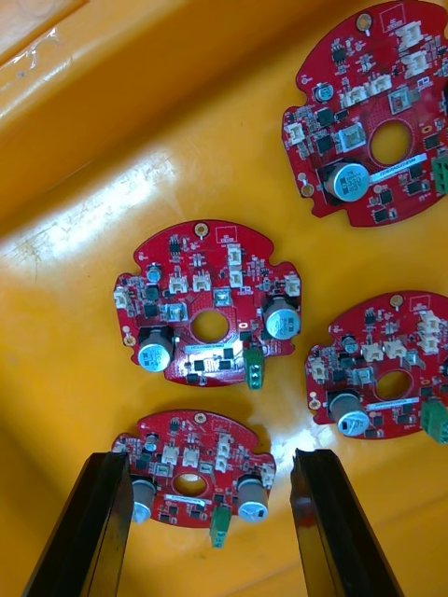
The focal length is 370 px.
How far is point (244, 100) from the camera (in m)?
0.17
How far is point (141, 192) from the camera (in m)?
0.18
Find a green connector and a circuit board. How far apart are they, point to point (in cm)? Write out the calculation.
Green connector: pixel (431, 415), depth ≈ 19.0 cm
Circuit board: pixel (176, 276), depth ≈ 17.5 cm
Offset across the image ≈ 15.0 cm
Depth offset = 19.0 - 17.5 = 1.5 cm
Distance = √(offset across the image² + depth offset²) = √(15.0² + 1.5²) = 15.1 cm
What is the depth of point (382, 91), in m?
0.15
